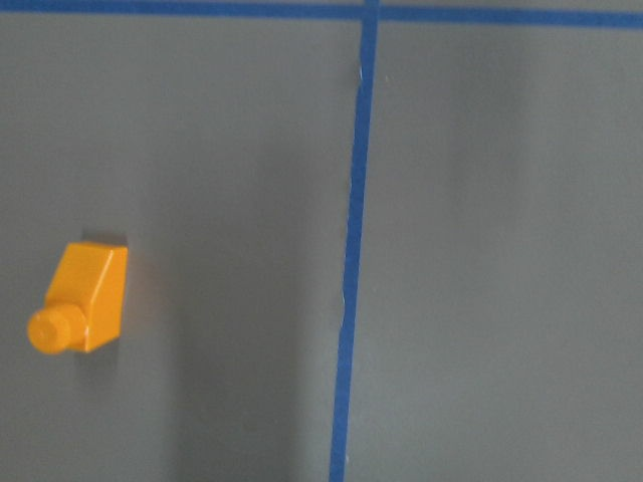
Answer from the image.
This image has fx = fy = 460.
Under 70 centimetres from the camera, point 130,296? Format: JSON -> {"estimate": true}
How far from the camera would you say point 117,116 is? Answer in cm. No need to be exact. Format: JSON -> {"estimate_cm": 31}
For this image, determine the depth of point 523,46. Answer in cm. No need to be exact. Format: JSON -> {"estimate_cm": 28}
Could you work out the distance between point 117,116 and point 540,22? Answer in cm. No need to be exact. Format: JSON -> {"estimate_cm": 27}
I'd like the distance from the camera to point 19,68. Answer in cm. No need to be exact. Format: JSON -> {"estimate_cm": 31}
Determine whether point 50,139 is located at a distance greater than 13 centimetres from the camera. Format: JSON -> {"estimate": true}
